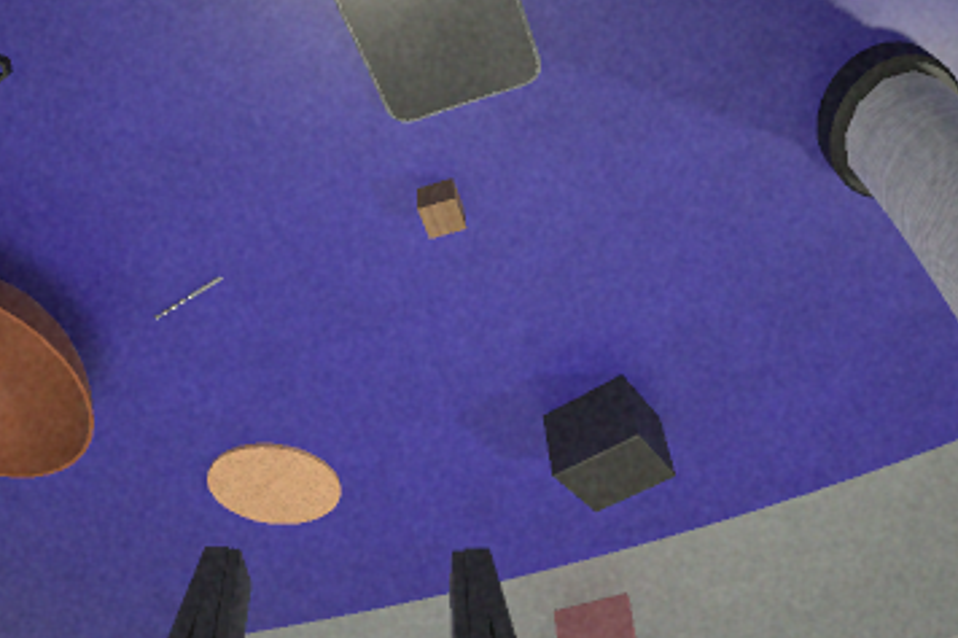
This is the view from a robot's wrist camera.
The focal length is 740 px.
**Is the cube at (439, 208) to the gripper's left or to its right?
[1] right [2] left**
1

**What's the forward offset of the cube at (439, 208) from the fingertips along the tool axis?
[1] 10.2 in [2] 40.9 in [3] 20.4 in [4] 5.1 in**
1

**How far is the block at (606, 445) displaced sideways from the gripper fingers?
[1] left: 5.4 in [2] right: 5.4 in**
2

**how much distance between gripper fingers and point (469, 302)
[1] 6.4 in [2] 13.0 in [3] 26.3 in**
2

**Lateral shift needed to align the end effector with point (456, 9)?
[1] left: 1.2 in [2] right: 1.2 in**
2

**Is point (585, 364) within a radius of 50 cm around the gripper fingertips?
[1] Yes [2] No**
1

